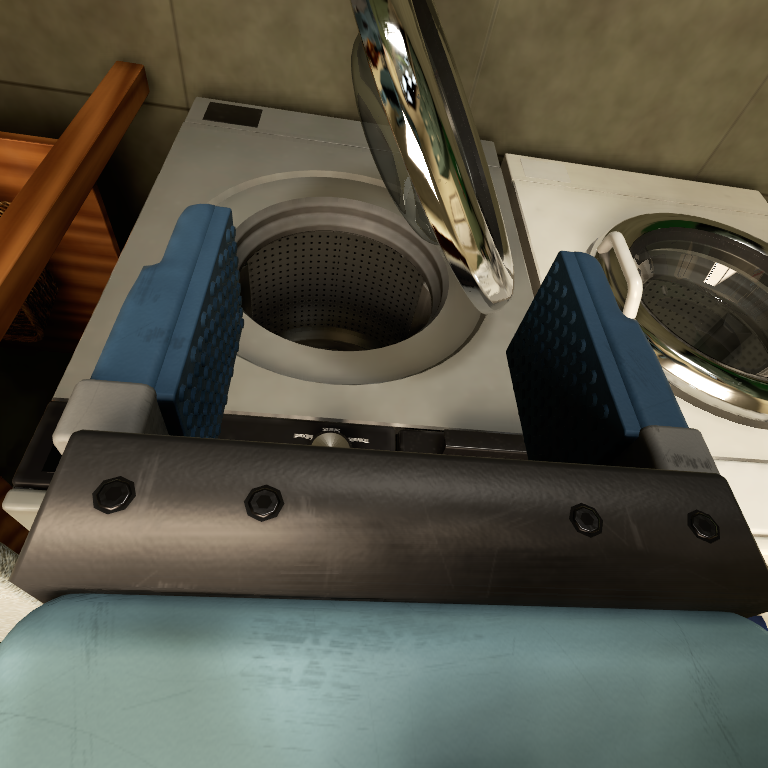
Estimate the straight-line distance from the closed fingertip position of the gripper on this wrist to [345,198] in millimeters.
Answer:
784

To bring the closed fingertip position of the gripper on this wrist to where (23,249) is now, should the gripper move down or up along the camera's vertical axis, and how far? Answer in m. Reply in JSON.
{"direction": "up", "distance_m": 0.142}

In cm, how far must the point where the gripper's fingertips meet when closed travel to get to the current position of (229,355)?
4.3

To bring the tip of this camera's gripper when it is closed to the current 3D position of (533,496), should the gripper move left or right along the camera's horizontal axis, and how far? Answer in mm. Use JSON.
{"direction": "right", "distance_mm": 19}

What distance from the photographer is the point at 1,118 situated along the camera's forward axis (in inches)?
39.67

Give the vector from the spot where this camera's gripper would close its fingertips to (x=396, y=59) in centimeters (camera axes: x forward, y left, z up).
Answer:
(25.0, -0.8, 22.3)

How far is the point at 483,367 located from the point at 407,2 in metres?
0.40

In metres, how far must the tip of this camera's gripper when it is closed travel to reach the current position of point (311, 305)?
1.04

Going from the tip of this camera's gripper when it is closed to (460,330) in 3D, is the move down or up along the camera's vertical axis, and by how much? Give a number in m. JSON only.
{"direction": "up", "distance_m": 0.051}

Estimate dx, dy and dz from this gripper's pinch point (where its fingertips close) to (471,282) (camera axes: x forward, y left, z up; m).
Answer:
(0.359, -0.084, 0.075)

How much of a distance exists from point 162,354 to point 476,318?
2.202 feet

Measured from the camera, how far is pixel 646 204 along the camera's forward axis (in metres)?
1.01

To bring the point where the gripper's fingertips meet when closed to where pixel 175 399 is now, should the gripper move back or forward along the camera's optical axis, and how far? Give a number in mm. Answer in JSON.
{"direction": "back", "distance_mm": 50}

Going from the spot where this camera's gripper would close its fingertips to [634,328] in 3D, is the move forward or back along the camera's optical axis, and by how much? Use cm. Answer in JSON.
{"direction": "back", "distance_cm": 2.4}

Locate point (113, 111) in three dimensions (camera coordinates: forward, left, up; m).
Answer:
(0.824, 0.448, 0.451)

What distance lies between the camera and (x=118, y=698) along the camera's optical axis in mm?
48

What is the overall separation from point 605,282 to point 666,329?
2.322 ft

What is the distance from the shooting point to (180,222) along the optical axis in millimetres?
103

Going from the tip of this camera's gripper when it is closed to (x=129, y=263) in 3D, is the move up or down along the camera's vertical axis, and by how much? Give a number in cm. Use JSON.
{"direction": "up", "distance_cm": 13.9}

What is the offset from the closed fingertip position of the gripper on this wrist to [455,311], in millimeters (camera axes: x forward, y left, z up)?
(599, -103, 82)
